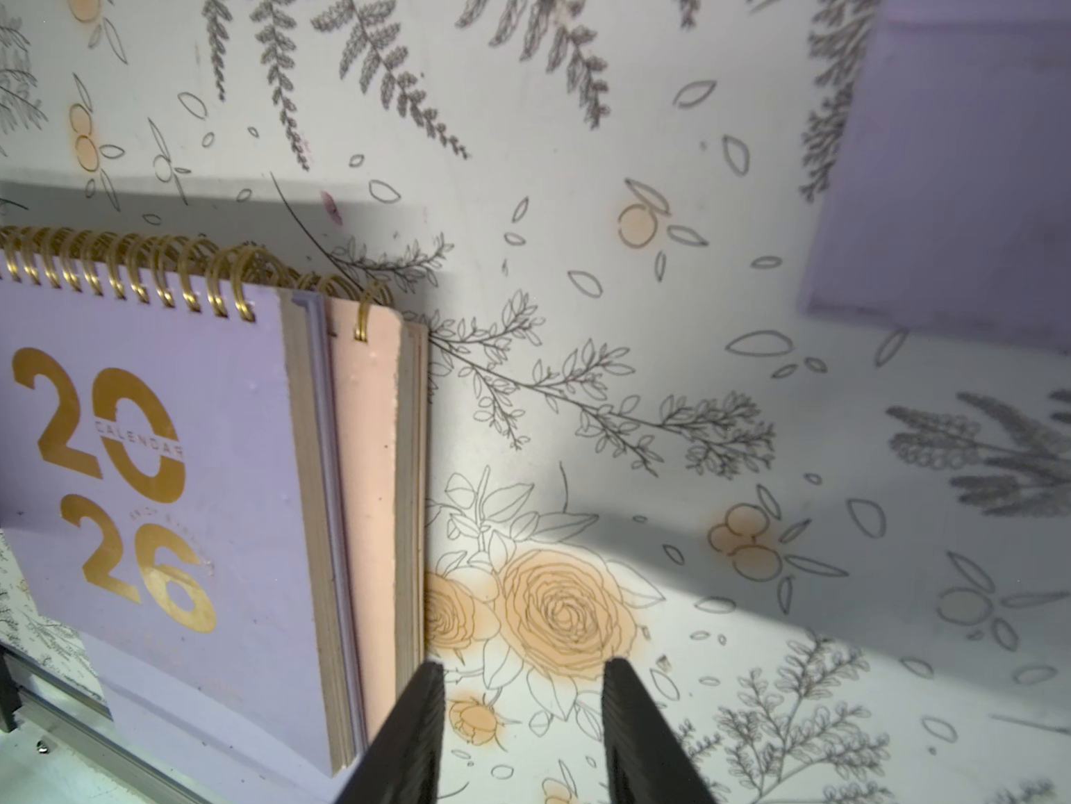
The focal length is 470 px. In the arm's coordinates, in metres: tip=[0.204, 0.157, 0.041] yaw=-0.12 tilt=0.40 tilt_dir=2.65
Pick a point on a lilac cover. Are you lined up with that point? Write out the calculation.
Lilac cover: at (999, 218)
Where the gripper would land: (564, 587)
Gap right in the image: about 0.066 m
Gap up in the image: about 0.084 m
Image right, in the arm's axes = (cos(yaw), sin(yaw)) = (cos(-0.12), sin(-0.12)) = (0.993, -0.120)
Image up, in the arm's axes = (-sin(yaw), cos(yaw)) = (0.120, 0.993)
Move = gap right * image right + gap up * image up = 0.066 * (0.993, -0.120) + 0.084 * (0.120, 0.993) = (0.076, 0.075) m
Goal = tip + move = (0.204, 0.157) + (0.076, 0.075) = (0.280, 0.232) m
Length of the move = sqrt(0.076^2 + 0.075^2) = 0.107 m
Lined up (within 0.02 m)? 0.107 >= 0.02, so no
